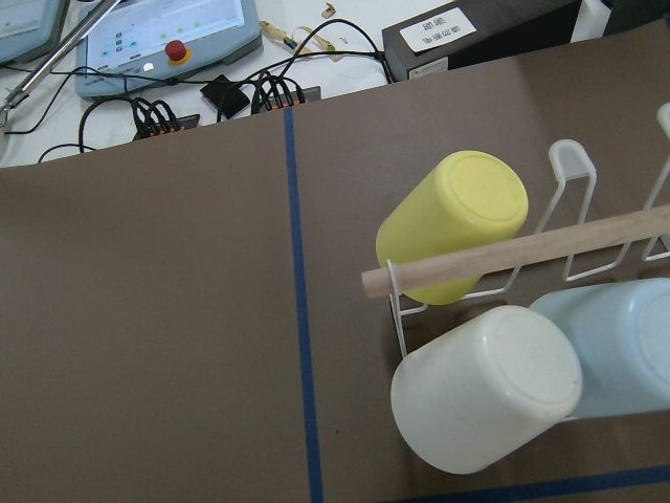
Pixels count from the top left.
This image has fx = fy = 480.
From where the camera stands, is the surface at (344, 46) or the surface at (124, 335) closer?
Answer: surface at (124, 335)
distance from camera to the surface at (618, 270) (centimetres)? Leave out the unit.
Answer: 38.9
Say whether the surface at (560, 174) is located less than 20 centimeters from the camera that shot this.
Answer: no
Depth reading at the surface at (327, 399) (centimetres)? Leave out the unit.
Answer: 38.9
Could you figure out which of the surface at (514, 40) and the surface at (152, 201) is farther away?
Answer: surface at (514, 40)
